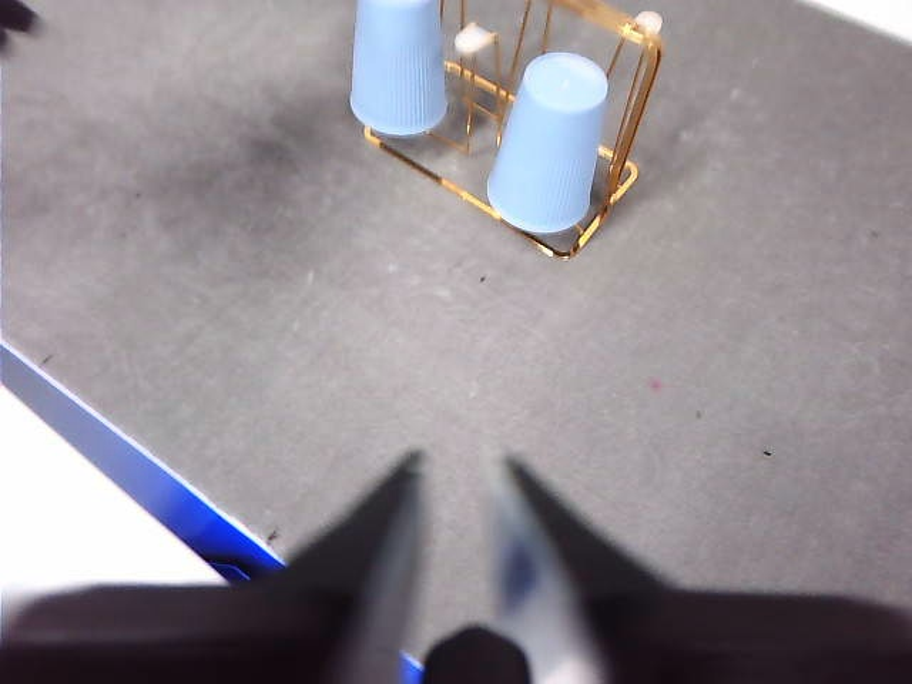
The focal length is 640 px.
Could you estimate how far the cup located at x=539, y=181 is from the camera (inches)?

~17.6 in

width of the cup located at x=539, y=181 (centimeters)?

~6.5 cm

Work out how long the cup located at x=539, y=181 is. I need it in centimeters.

~12.4 cm

